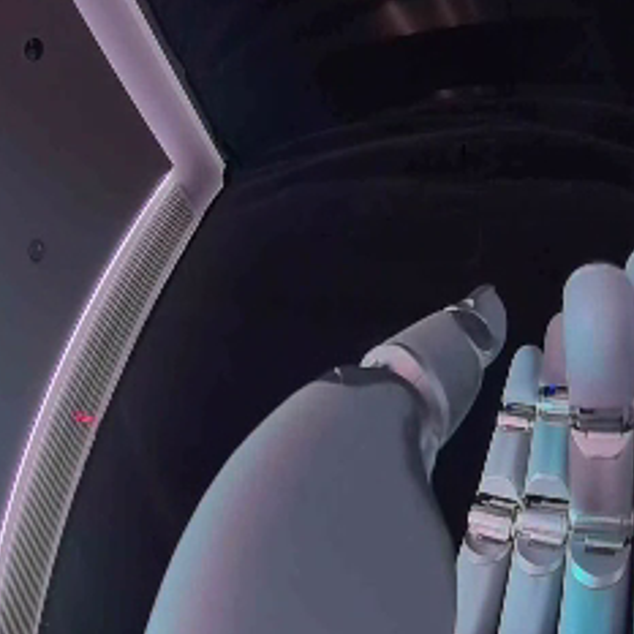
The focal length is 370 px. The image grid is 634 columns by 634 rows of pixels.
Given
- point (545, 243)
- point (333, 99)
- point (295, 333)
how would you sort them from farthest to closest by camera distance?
1. point (333, 99)
2. point (295, 333)
3. point (545, 243)

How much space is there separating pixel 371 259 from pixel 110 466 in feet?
3.009

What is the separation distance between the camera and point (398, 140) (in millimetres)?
996

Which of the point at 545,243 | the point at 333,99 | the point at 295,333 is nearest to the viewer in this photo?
the point at 545,243

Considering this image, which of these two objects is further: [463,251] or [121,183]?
[121,183]

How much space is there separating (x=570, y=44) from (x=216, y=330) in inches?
43.70

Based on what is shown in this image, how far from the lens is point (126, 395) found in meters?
1.177

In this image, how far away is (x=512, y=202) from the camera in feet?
2.199

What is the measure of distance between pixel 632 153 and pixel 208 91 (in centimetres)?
141.7

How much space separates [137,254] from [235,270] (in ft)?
1.803

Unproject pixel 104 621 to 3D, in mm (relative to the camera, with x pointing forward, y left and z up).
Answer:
(783, 613, -577)

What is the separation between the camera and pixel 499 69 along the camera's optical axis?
0.903 meters

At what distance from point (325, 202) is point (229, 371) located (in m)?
0.427

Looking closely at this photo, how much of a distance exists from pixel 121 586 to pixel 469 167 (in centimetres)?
117.0

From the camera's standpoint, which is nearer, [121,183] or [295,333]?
[295,333]

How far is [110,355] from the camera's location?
1.285 meters

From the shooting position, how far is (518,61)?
33.97 inches

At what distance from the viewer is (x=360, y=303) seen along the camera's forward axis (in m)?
0.745

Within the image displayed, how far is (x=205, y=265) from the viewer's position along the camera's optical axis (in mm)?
1249

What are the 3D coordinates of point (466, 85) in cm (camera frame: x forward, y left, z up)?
(97.9, -39.0, 56.4)

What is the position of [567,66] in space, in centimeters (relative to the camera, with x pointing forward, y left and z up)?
(78.9, -60.3, 58.9)

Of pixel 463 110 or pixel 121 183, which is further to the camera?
pixel 121 183

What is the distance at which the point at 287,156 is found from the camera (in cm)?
131.5
